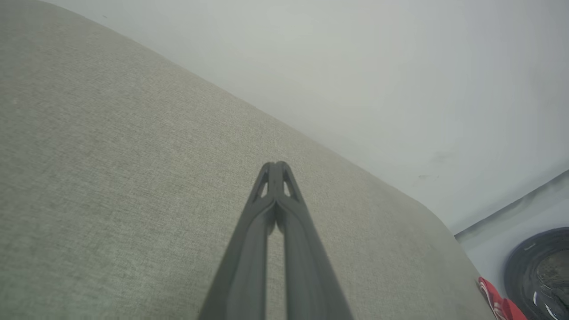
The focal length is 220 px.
extra camera distance the garment at pixel (495, 303) compared to the surface at (45, 250) (centimetres):
28.3
distance from camera to the surface at (90, 177) (centimetres):
16.5
the surface at (167, 134) camera range (centimetres):
24.0
distance from the surface at (356, 199) to the surface at (161, 241) (centimetres):
30.8
